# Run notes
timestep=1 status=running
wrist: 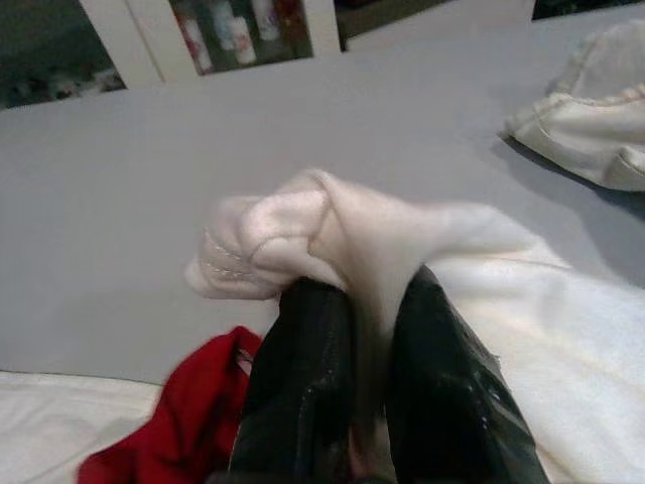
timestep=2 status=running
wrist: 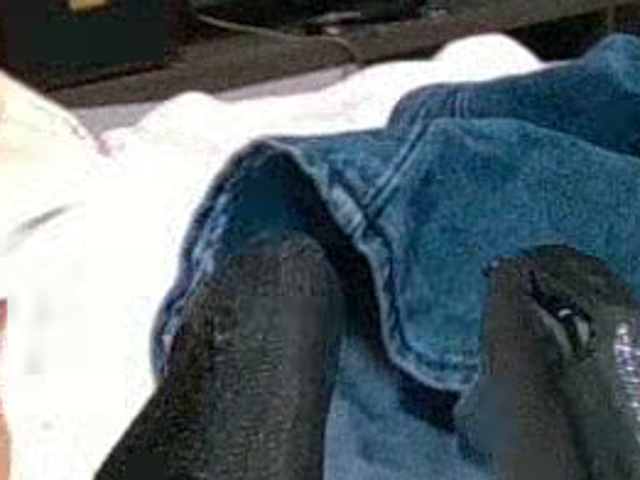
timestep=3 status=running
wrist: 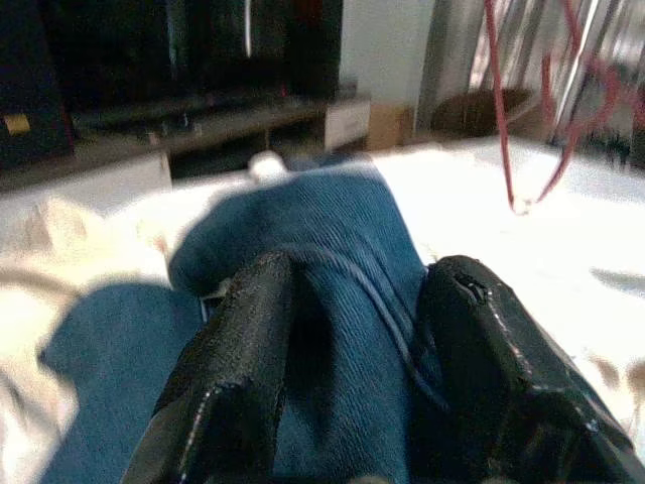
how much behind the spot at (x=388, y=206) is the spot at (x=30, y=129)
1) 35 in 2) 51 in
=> 1
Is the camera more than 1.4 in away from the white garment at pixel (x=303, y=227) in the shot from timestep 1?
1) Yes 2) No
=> 1
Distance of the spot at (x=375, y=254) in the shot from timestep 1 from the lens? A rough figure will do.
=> 3 in.
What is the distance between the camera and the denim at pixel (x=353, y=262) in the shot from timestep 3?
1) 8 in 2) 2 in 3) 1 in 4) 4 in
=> 4
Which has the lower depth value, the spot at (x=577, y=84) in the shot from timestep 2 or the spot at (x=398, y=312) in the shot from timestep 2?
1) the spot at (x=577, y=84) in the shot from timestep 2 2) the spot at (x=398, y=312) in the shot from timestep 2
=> 2
